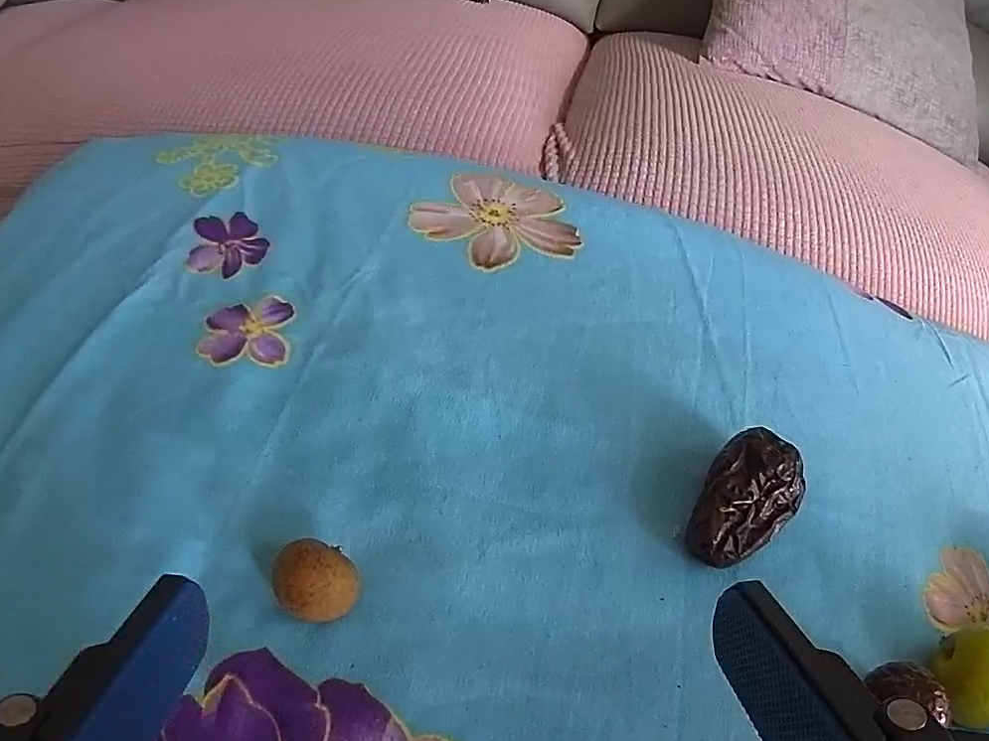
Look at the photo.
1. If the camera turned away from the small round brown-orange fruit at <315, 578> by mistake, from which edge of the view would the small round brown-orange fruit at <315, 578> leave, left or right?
left
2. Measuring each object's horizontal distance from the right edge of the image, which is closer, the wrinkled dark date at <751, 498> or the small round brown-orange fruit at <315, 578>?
the wrinkled dark date
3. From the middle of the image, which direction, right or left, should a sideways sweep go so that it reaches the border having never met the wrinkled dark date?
left
